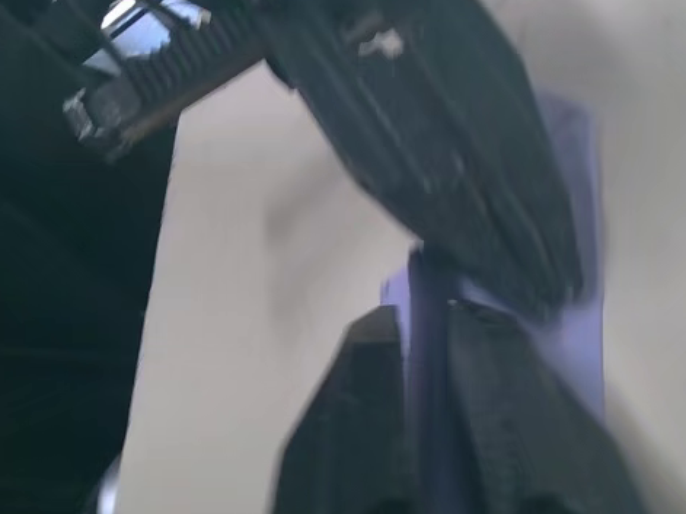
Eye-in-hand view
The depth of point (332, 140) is 98 millimeters.
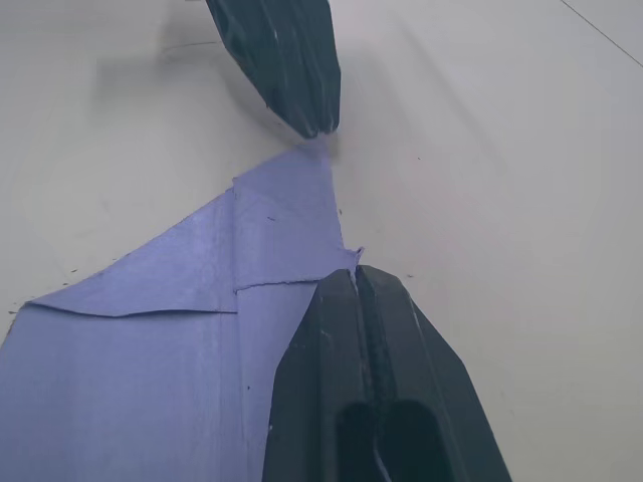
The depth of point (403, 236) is 126 millimeters.
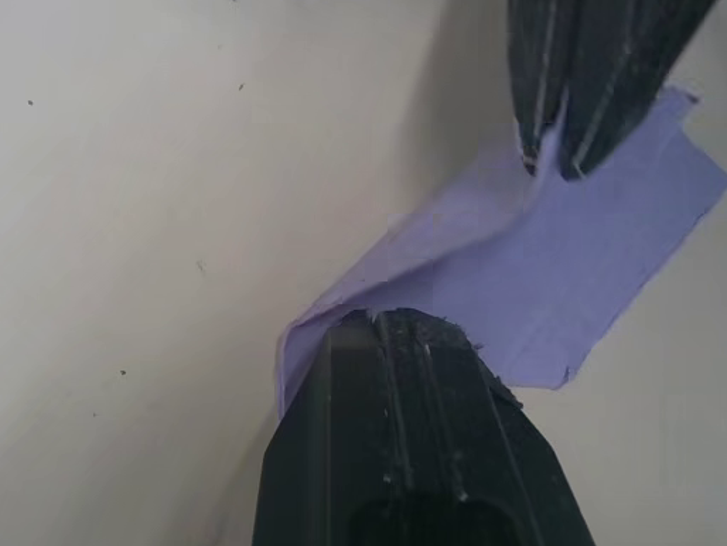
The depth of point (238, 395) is 96 millimeters.
